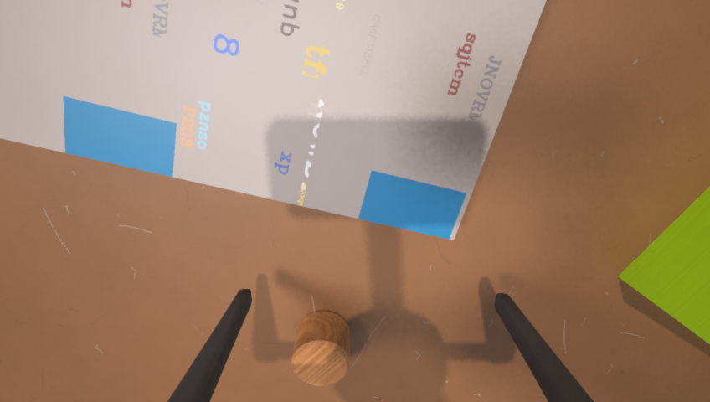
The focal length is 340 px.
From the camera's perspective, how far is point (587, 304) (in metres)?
0.171

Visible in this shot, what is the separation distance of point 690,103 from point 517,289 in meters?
0.105

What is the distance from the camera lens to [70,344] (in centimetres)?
17.4

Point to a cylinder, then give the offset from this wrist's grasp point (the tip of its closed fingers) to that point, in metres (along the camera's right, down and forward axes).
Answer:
[321, 348], offset (-0.022, 0.025, 0.008)

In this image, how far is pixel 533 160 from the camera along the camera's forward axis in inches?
5.70

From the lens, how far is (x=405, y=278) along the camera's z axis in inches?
6.44

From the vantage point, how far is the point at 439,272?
163 mm

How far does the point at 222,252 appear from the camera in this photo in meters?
0.157

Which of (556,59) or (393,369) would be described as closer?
(556,59)

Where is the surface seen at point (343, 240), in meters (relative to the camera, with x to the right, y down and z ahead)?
(-0.005, 0.018, 0.156)

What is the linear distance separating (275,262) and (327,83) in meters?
0.088

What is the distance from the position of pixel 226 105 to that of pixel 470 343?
0.531ft

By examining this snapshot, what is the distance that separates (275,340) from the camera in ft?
0.574

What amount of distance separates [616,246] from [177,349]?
0.732 ft

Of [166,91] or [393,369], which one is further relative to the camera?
[393,369]

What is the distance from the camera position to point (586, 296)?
0.169 m

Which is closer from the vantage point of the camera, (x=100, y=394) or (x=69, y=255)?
(x=69, y=255)

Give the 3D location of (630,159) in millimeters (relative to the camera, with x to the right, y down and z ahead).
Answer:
(118, -18, 145)
